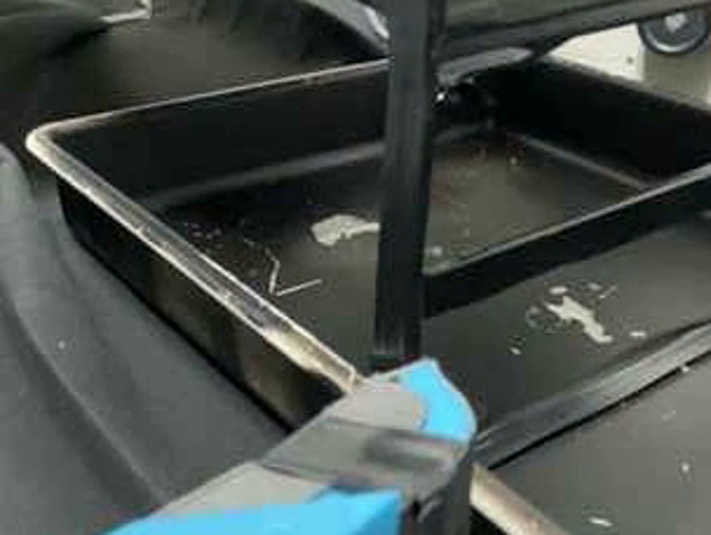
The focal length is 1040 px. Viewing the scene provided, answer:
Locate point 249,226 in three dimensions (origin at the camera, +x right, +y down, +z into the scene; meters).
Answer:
(-0.047, -0.018, 0.465)

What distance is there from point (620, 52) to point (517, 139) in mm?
87

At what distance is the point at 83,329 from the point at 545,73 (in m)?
0.296

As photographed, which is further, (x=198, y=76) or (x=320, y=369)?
(x=198, y=76)

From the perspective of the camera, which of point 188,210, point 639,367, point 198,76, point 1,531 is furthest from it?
point 198,76

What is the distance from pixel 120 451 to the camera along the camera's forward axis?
299mm

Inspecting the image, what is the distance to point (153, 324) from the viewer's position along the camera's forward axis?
385 mm

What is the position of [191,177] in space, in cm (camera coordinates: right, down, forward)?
(-7.7, -4.3, 48.9)

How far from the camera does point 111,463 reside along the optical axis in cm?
30.0

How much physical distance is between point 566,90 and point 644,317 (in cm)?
17.7

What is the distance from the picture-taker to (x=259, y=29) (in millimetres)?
727

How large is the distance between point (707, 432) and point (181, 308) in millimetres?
177

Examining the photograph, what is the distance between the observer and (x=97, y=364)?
1.116ft

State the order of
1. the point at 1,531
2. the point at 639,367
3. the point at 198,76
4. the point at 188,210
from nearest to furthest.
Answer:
1. the point at 1,531
2. the point at 639,367
3. the point at 188,210
4. the point at 198,76

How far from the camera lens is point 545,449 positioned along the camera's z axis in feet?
1.059

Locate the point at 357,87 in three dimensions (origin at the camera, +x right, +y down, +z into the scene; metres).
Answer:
(0.001, -0.091, 0.533)

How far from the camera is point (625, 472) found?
31.5 cm

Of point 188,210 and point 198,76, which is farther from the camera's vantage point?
point 198,76

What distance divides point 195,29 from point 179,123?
299mm

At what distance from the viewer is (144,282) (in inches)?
15.33

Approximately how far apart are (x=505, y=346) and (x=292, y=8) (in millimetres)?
408

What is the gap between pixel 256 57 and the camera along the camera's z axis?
2.310ft
